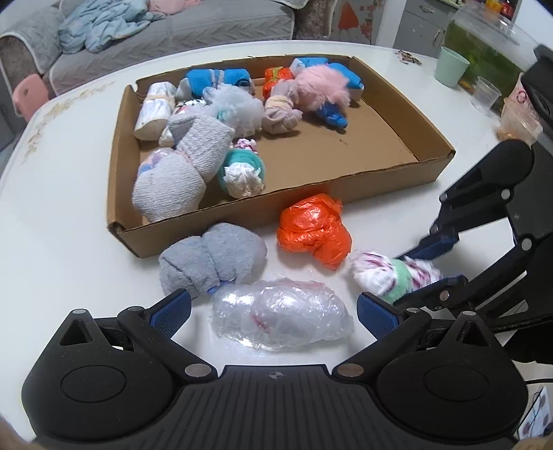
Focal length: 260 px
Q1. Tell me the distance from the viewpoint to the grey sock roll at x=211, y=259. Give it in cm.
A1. 16.0 centimetres.

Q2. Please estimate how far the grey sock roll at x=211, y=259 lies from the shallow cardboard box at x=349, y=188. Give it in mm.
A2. 115 millimetres.

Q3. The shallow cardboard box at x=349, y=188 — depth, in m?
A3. 0.187 metres.

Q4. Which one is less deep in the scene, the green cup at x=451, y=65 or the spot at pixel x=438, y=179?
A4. The spot at pixel x=438, y=179.

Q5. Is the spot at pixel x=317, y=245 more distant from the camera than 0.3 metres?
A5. No.

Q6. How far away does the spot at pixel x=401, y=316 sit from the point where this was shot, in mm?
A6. 98 millimetres.

